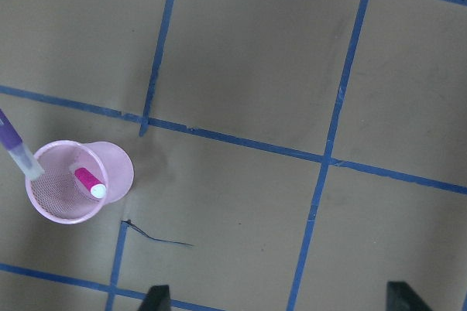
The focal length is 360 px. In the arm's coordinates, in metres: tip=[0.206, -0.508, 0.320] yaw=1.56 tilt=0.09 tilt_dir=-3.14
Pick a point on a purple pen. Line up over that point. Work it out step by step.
Purple pen: at (11, 139)
Spot straight below the gripper: (259, 199)
Gap right in the picture ≈ -0.225 m
Gap up in the picture ≈ 0.080 m
Picture right, in the arm's axes = (cos(yaw), sin(yaw)) = (cos(1.56), sin(1.56)) = (0.011, 1.000)
Picture up, in the arm's axes = (-sin(yaw), cos(yaw)) = (-1.000, 0.011)
Move = gap right × picture right + gap up × picture up = -0.225 × (0.011, 1.000) + 0.080 × (-1.000, 0.011) = (-0.082, -0.224) m
Target = tip + move = (0.206, -0.508) + (-0.082, -0.224) = (0.124, -0.732) m
Distance to move = √((-0.082)² + (-0.224)²) = 0.239 m
Already lined up (within 0.02 m)? 0.239 ≥ 0.02, so no
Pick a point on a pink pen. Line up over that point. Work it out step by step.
Pink pen: at (97, 189)
Spot straight below the gripper: (259, 199)
Gap right in the picture ≈ -0.168 m
Gap up in the picture ≈ 0.029 m
Picture right, in the arm's axes = (cos(yaw), sin(yaw)) = (cos(1.56), sin(1.56)) = (0.011, 1.000)
Picture up, in the arm's axes = (-sin(yaw), cos(yaw)) = (-1.000, 0.011)
Move = gap right × picture right + gap up × picture up = -0.168 × (0.011, 1.000) + 0.029 × (-1.000, 0.011) = (-0.031, -0.168) m
Target = tip + move = (0.206, -0.508) + (-0.031, -0.168) = (0.175, -0.676) m
Distance to move = √((-0.031)² + (-0.168)²) = 0.171 m
Already lined up (within 0.02 m)? 0.171 ≥ 0.02, so no
